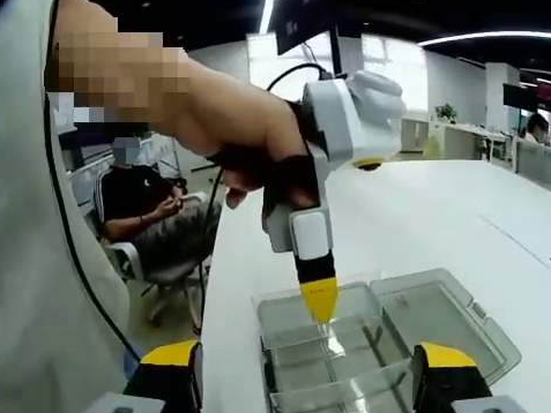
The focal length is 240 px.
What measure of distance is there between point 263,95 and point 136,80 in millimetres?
87

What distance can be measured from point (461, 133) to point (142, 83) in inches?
164.26

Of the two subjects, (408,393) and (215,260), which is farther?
(215,260)

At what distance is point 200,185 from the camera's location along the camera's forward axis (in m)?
3.506

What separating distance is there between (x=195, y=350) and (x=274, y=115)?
0.143m

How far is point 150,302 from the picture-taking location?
1387 mm

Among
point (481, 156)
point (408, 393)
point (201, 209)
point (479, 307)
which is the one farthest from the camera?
point (481, 156)

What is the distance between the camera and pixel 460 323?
0.190 meters

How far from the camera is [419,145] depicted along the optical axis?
3.961m

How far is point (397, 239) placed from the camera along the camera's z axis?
38.0cm

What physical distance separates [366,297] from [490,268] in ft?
0.797

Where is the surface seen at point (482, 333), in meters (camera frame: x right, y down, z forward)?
(0.221, 0.130, 0.163)

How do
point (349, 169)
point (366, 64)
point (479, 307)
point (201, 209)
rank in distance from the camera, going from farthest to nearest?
1. point (366, 64)
2. point (201, 209)
3. point (349, 169)
4. point (479, 307)

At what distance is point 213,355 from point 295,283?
0.150 metres

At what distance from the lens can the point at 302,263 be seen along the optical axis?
15.9 centimetres

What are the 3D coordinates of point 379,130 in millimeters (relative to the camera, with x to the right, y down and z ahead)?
(70, -54, 153)

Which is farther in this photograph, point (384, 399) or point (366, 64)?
point (366, 64)

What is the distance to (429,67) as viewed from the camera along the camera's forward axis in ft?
11.995

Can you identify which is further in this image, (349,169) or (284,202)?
(349,169)

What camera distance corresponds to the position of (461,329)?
18.3 centimetres

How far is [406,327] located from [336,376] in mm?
87

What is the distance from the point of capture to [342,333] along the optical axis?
229 mm

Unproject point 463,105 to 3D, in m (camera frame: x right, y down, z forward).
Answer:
(3.976, -2.415, 3.823)
